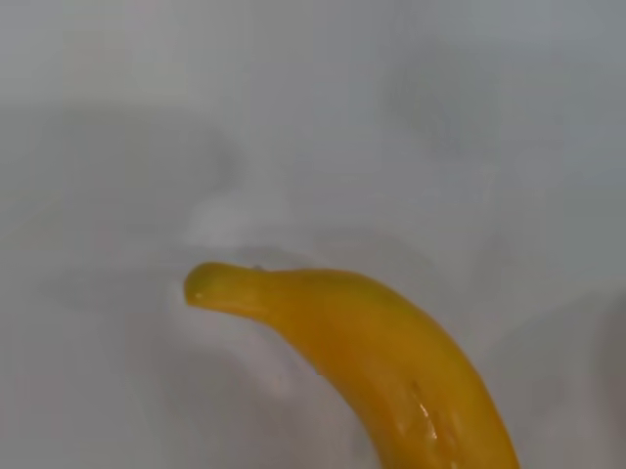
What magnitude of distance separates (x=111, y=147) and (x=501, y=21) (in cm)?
18.5

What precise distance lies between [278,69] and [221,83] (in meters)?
0.026

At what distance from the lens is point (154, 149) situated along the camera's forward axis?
0.257 metres

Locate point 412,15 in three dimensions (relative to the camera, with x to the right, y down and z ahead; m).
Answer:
(0.048, -0.101, 0.273)

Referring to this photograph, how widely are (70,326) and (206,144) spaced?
9.5 centimetres

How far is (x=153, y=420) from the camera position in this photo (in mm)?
247

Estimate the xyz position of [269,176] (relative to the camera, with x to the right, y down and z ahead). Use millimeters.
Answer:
(-16, -27, 259)

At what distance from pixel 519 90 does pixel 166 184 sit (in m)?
0.166

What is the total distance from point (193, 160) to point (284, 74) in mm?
55

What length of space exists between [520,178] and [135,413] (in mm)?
197

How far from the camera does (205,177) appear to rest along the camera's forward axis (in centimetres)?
25.8

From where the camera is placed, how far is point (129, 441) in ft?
0.803

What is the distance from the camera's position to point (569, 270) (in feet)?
0.893

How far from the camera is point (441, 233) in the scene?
26.6 centimetres

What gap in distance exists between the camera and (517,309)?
0.267 metres

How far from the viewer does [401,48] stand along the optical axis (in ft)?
0.891

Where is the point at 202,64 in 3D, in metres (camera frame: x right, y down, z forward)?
(-0.045, -0.075, 0.261)

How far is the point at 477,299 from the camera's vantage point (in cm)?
26.5
